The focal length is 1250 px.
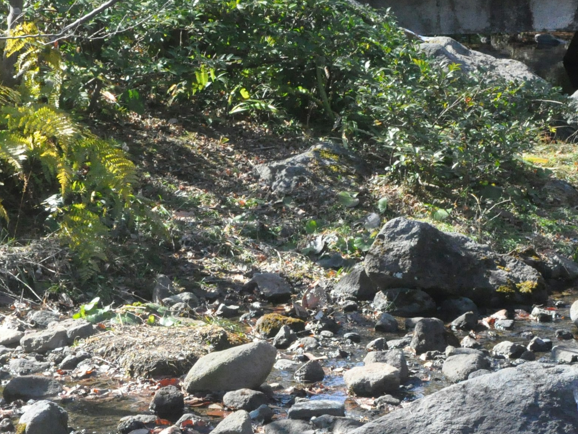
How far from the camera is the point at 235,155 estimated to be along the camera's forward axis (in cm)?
1061

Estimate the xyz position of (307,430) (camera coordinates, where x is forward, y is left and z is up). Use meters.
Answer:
(6.06, -0.09, -1.05)

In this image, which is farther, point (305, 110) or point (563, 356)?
point (305, 110)

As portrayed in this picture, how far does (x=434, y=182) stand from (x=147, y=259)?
2724 millimetres

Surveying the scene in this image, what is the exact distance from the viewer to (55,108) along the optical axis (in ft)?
29.6

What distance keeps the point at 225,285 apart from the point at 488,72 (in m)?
4.15

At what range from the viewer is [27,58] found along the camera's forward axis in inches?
373

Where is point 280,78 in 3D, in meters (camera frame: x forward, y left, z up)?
(11.24, 0.07, 1.23)

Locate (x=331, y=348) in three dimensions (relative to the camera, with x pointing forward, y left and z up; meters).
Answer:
(7.69, -0.26, -0.82)

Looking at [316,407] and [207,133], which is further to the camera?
[207,133]

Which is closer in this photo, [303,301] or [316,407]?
[316,407]

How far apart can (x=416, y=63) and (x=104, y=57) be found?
2.71 meters

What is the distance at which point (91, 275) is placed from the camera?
8.51 metres

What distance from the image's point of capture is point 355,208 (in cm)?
1003

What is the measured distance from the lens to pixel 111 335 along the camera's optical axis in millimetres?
7503

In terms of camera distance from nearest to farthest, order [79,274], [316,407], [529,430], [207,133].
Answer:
[529,430]
[316,407]
[79,274]
[207,133]

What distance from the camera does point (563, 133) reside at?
1271 centimetres

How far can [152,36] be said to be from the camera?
10.9 m

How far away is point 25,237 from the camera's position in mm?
8822

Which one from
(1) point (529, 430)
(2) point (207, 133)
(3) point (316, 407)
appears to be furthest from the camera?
(2) point (207, 133)

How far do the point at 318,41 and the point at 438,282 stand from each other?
3.54 m

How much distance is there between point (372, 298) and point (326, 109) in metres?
3.01

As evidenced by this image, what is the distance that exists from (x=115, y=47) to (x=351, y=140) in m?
2.14
